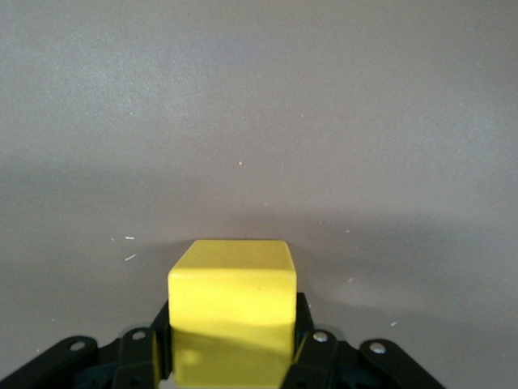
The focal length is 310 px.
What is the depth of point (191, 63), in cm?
15.6
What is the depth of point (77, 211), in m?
0.165
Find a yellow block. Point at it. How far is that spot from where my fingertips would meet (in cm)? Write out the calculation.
Where the fingertips would meet: at (240, 309), depth ~ 16.4 cm
Yellow block: at (231, 301), depth ~ 12.1 cm
Ahead = object depth - fingertip depth = 12.1 - 16.4 = -4.3 cm
Right of the fingertips ~ -0.1 cm
Down from the fingertips ~ -1.9 cm
Total distance = sqrt(ahead**2 + right**2 + down**2) = sqrt((-4.3)**2 + (-0.1)**2 + (-1.9)**2) = 4.7 cm
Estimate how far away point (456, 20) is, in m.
0.153
